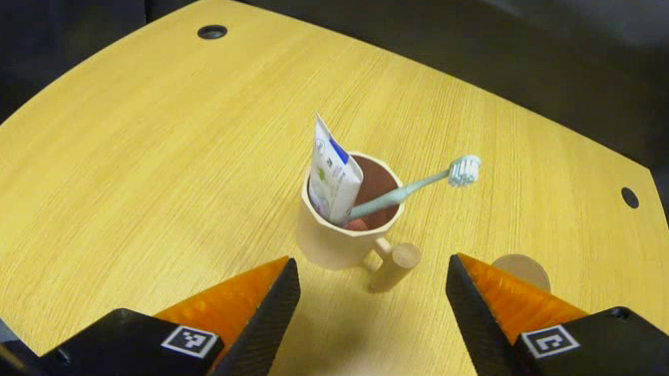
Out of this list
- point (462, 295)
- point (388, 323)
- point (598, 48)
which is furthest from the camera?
point (598, 48)

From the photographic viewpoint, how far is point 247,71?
0.396 metres

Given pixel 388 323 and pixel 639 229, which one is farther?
pixel 639 229

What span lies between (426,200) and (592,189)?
0.281 m

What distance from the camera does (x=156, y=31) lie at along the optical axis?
0.425m

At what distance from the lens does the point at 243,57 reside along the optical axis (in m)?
0.414

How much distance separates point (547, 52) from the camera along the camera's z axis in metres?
0.356

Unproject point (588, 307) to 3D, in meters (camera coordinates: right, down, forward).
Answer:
(0.270, 0.173, 0.250)

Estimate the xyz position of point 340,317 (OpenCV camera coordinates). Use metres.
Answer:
(0.001, 0.121, 0.242)

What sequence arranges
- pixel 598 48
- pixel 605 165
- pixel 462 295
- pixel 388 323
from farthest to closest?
pixel 605 165
pixel 598 48
pixel 388 323
pixel 462 295

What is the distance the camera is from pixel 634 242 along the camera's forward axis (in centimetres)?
30.4

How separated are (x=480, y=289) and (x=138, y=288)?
25.6cm

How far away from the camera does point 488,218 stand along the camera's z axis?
31.3 cm

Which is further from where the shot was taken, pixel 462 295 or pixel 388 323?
pixel 388 323

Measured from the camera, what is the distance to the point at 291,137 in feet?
1.128

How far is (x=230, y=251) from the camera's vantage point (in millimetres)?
261

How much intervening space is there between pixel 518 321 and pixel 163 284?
25.3 centimetres

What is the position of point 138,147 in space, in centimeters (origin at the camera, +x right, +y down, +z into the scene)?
(-21.7, -3.9, 29.9)

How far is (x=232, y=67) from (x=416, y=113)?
0.264 metres

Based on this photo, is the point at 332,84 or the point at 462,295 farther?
the point at 332,84

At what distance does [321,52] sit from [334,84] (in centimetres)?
9.1

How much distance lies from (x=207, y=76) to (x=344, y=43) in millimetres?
237

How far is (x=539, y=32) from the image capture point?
13.25 inches
